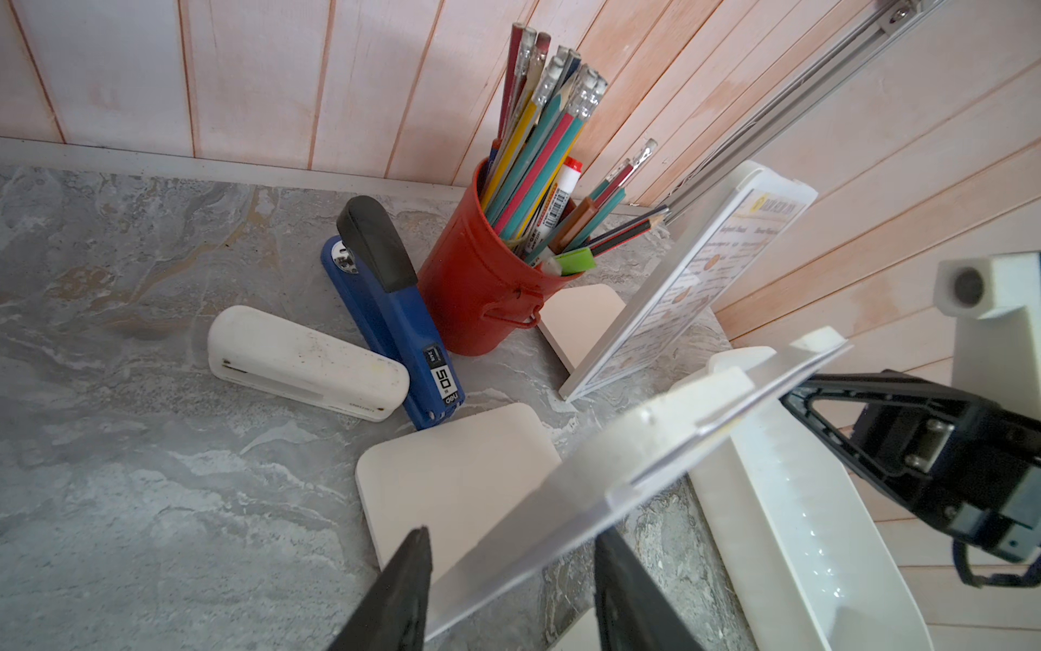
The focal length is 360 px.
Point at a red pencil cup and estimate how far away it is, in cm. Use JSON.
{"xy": [486, 294], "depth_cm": 23.6}
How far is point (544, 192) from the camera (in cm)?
22.6
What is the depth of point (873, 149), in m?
0.497
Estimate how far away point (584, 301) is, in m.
0.403
